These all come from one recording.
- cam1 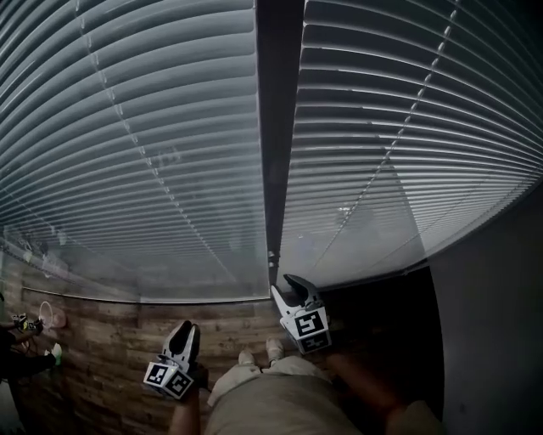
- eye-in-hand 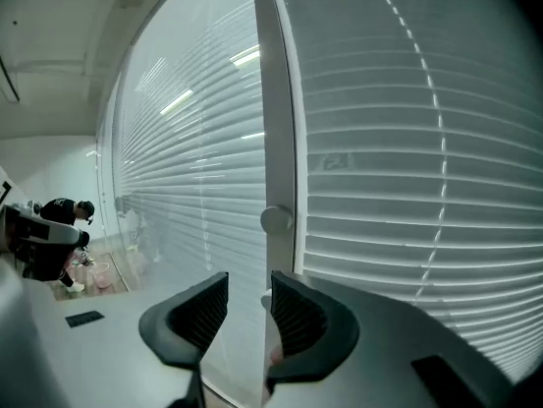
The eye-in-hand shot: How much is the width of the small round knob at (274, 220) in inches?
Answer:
My estimate is 1.3 inches.
